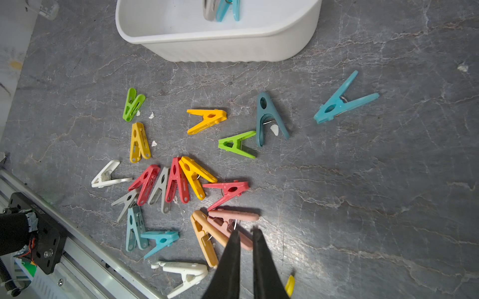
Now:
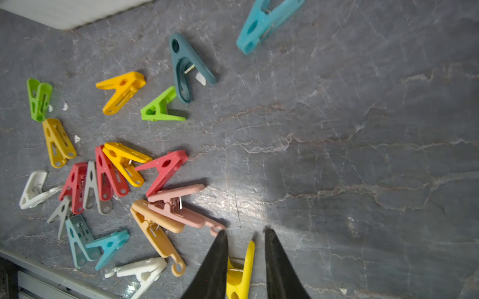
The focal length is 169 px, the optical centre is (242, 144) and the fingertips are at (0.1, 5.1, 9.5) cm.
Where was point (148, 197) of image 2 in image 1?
[209, 212]
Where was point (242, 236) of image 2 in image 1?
[282, 269]
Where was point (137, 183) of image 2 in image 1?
[200, 197]
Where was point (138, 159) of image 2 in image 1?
[207, 177]
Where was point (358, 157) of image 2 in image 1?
[399, 233]
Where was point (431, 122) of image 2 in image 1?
[469, 224]
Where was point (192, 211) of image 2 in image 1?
[242, 234]
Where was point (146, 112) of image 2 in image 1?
[223, 143]
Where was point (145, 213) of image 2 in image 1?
[203, 224]
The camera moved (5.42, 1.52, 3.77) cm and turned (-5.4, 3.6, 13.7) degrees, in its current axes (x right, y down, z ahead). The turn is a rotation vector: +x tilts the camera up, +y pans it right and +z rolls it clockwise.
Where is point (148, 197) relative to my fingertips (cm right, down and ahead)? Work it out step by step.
Same point in image 1: (209, 212)
Lens distortion: small
With the camera's turn undone = (209, 212) rotated by (5.4, -3.6, -13.7) degrees = (214, 202)
Parallax in x = 214 - 148 = 66 px
Pixels from centre = 214 - 242 = -28 px
Depth = (focal length * move right - pixels from centre * move ahead) / parallax = (169 * 5.42 - (-28) * 3.77) / 66 = (915.98 - (-105.56)) / 66 = 1021.54 / 66 = 15.5 cm
Right of the camera: about -8.6 cm
Down from the camera: about 4.6 cm
From the fingertips = (right, down, depth) - fingertips = (-8.6, 4.6, 15.5) - (0.1, 5.1, 9.5) = (-8.7, -0.5, 6.0) cm
Between the fingers? no
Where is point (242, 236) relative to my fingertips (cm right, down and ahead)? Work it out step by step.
Same point in image 1: (282, 269)
Lens distortion: small
With the camera's turn undone = (282, 269) rotated by (5.4, -3.6, -13.7) degrees = (293, 234)
Parallax in x = 293 - 242 = 51 px
Pixels from centre = 293 - 242 = 51 px
Depth = (focal length * move right - pixels from centre * move ahead) / parallax = (169 * 5.42 - 51 * 3.77) / 51 = (915.98 - 192.27) / 51 = 723.71 / 51 = 14.2 cm
Right of the camera: about 0.0 cm
Down from the camera: about 7.2 cm
From the fingertips = (right, down, depth) - fingertips = (0.0, 7.2, 14.2) - (0.1, 5.1, 9.5) = (-0.1, 2.1, 4.7) cm
Between the fingers? no
